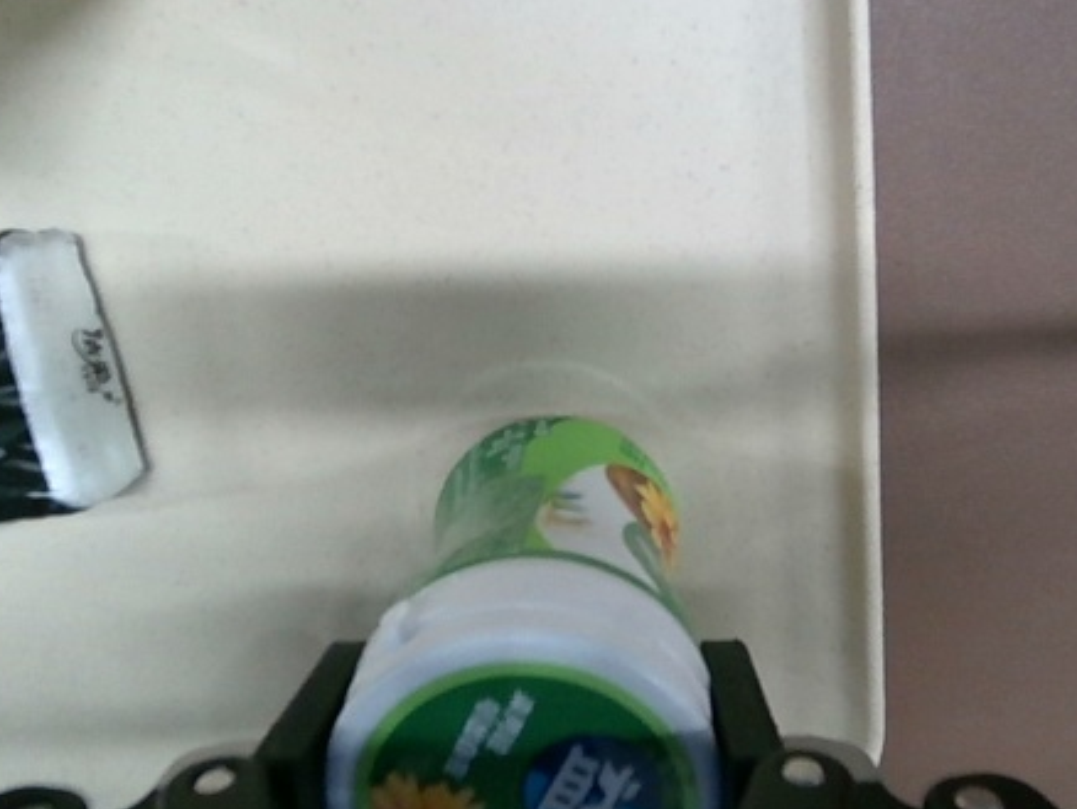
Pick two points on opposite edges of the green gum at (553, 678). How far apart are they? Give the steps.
Real size ~ 4.8 cm
Edges: (352, 678), (709, 678)
Size in the image = 709 - 352 = 357 px
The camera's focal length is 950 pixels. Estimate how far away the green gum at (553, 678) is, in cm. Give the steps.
Depth = focal length * real size / size in the image = 950 * 4.8 / 357 = 12.8 cm
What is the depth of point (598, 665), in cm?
12.0
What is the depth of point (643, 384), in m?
0.197
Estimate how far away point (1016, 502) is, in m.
0.203
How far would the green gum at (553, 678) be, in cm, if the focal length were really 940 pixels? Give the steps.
Depth = focal length * real size / size in the image = 940 * 4.8 / 357 = 12.6 cm
